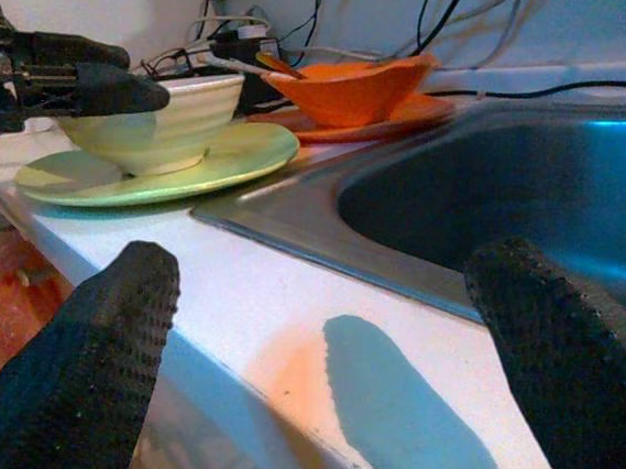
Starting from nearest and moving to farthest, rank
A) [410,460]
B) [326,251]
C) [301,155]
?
1. [410,460]
2. [326,251]
3. [301,155]

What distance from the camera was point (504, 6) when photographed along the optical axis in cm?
51.8

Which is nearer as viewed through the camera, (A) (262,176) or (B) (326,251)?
(B) (326,251)

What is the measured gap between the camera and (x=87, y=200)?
0.888 ft

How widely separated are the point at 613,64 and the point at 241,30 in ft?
1.816

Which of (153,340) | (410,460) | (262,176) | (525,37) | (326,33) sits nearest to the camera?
(153,340)

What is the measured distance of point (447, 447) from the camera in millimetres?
106

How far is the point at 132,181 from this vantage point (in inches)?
12.45

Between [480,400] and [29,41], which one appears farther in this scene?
[29,41]

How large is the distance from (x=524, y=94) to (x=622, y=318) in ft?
1.742

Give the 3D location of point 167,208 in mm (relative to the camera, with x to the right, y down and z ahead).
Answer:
(-91, -16, 276)

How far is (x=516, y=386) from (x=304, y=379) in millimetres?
65

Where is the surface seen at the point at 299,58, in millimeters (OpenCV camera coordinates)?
(-23, -314, 783)

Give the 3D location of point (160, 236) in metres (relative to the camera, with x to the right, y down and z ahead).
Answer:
(-0.084, 0.001, 0.242)

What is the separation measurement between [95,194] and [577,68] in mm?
501

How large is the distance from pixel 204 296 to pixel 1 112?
14.1cm

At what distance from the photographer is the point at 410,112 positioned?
44.9 cm

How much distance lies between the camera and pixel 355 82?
40.0cm

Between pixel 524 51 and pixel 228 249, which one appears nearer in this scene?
pixel 228 249

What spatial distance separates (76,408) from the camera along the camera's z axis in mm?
59

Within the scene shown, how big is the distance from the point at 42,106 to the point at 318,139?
236 millimetres

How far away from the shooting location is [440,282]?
16.9 centimetres

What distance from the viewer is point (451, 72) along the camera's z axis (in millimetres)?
587
